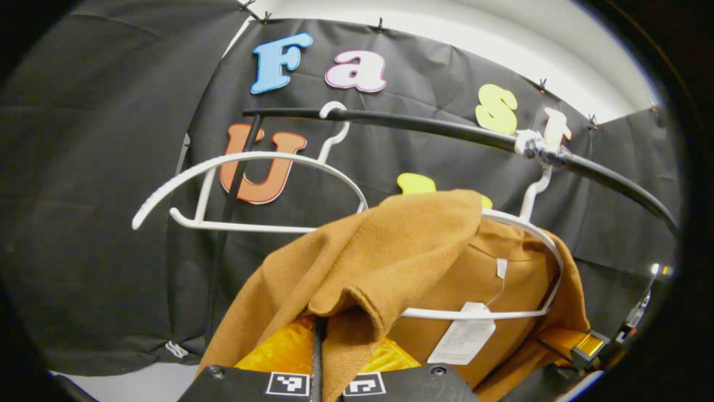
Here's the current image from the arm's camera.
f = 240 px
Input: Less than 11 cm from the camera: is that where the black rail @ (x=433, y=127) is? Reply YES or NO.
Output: NO
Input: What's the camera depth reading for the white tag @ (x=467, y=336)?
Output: 16.1 cm
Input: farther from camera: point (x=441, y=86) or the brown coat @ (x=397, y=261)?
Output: point (x=441, y=86)
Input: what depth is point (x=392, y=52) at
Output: 71.4 cm
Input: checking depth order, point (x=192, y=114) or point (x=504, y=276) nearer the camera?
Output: point (x=504, y=276)
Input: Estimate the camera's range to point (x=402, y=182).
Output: 69.6 cm
